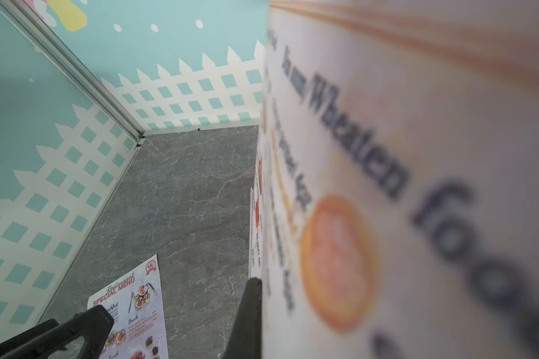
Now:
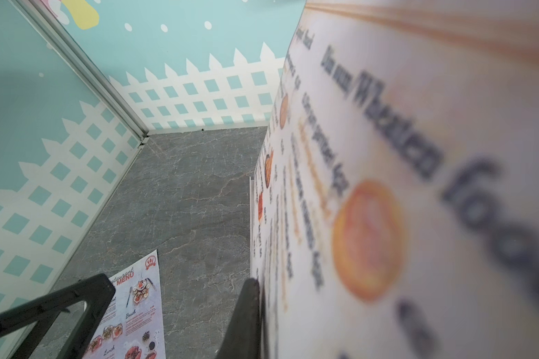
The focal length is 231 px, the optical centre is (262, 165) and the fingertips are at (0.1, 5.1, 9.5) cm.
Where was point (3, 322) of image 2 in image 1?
out of view
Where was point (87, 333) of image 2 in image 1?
out of view
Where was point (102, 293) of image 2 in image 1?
[99, 326]
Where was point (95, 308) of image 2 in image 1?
[93, 343]
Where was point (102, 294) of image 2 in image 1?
[100, 327]
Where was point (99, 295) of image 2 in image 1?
[96, 329]
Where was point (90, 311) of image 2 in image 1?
[88, 347]
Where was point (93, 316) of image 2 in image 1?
[91, 351]
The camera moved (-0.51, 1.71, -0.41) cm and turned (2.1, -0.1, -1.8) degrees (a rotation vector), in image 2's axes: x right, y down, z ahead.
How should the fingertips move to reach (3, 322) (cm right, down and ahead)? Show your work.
In image 1: out of view, so can't triangulate
Depth: about 10.4 cm
Right of the camera: about -11.7 cm
Down from the camera: about 6.6 cm
Offset = (right, down, depth) - fingertips = (-11.7, 6.6, 10.4) - (0.1, 5.1, 9.5) = (-11.8, 1.5, 0.9) cm
Between the fingers? no
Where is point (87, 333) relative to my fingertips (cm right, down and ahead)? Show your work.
In image 1: out of view, so can't triangulate
Depth: about 12.9 cm
Right of the camera: about -9.7 cm
Down from the camera: about 8.8 cm
Offset = (right, down, depth) - fingertips = (-9.7, 8.8, 12.9) - (0.1, 5.1, 9.5) = (-9.8, 3.7, 3.4) cm
Between the fingers? no
